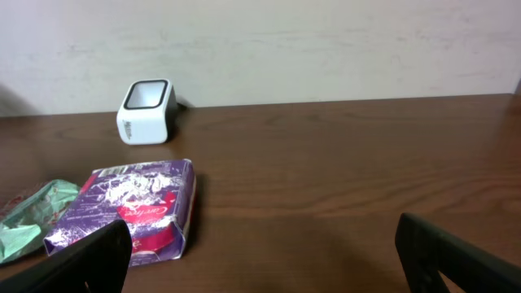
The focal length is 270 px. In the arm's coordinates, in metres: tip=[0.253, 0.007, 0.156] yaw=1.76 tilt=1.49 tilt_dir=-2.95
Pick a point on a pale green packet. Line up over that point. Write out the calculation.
Pale green packet: at (26, 225)
Spot straight below the gripper: below the image
Gap right in the image ≈ -0.252 m
Gap up in the image ≈ 0.132 m
Image right, in the arm's axes = (cos(yaw), sin(yaw)) = (cos(1.76), sin(1.76)) = (-0.188, 0.982)
Image up, in the arm's axes = (-sin(yaw), cos(yaw)) = (-0.982, -0.188)
Move = gap right × image right + gap up × image up = -0.252 × (-0.188, 0.982) + 0.132 × (-0.982, -0.188) = (-0.082, -0.272) m
New position = tip + move = (0.253, 0.007) + (-0.082, -0.272) = (0.171, -0.265) m
Length of the move = √((-0.082)² + (-0.272)²) = 0.284 m
Lined up before moving (within 0.02 m)? 0.284 ≥ 0.02, so no
